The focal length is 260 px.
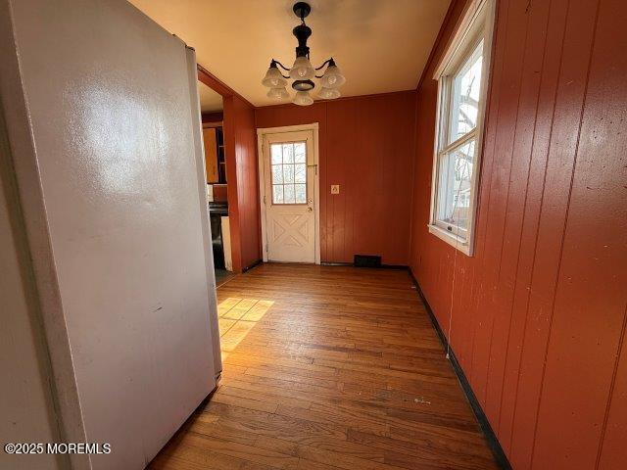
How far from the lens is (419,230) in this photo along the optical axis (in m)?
3.17

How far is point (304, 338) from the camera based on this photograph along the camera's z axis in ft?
6.85

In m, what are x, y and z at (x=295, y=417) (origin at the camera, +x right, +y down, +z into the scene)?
(-0.10, 0.97, 1.36)

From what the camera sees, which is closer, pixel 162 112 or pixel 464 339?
pixel 162 112

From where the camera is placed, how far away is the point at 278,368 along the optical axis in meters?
1.74

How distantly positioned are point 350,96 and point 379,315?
9.91 feet

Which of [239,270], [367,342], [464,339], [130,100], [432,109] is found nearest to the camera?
[130,100]

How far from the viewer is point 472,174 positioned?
59.8 inches

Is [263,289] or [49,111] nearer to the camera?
[49,111]

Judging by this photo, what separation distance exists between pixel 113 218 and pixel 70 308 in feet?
1.03

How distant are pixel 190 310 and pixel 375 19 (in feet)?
8.25

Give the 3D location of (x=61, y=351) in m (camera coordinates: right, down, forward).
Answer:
(-0.47, 0.22, 0.48)

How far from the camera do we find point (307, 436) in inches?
49.4

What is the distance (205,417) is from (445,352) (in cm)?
163

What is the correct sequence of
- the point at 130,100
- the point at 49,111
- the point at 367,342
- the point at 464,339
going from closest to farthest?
the point at 49,111 → the point at 130,100 → the point at 464,339 → the point at 367,342

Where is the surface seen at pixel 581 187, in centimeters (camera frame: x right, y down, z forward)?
(77, -14, 73)

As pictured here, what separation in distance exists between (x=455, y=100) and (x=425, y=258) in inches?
60.3

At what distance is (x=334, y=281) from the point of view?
3.41 meters

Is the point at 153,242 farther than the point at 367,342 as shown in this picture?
No

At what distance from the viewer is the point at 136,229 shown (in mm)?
1012

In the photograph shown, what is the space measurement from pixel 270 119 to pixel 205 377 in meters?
3.68

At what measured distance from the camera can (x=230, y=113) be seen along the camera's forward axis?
3475 mm

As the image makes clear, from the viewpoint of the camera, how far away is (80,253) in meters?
0.82
